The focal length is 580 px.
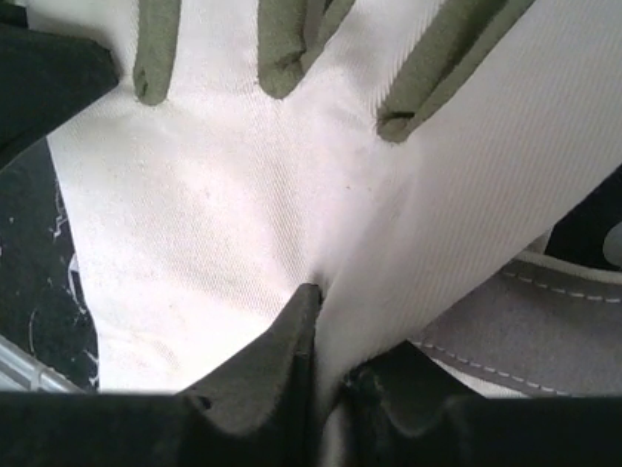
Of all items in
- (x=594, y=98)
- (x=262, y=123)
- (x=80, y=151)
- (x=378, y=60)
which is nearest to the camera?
(x=594, y=98)

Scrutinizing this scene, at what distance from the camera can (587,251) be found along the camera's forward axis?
0.517 feet

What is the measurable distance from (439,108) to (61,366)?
0.24 m

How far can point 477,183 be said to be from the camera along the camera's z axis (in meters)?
0.09

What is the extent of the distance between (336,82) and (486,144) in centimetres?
3.5

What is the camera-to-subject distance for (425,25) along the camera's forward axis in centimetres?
9.8

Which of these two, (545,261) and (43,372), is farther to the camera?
(43,372)

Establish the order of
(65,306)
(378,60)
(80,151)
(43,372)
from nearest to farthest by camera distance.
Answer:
1. (378,60)
2. (80,151)
3. (65,306)
4. (43,372)

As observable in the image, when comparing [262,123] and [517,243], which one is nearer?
[517,243]

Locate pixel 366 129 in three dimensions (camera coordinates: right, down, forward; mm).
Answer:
(11, -20, 113)

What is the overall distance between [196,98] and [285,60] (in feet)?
0.08

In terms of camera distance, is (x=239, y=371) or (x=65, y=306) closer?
(x=239, y=371)

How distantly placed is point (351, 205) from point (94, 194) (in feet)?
0.24

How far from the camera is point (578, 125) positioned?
0.278 feet

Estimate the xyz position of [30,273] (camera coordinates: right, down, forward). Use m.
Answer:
(-0.125, 0.018, 0.267)

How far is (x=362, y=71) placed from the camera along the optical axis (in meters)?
0.11

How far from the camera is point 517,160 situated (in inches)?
3.49

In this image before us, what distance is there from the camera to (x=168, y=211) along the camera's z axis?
0.15 metres

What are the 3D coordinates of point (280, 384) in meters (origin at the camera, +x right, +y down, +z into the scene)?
(-0.004, 0.021, 0.081)

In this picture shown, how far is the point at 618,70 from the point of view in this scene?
0.269 feet

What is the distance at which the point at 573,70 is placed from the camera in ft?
0.28

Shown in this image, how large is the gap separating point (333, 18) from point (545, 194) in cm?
5.3
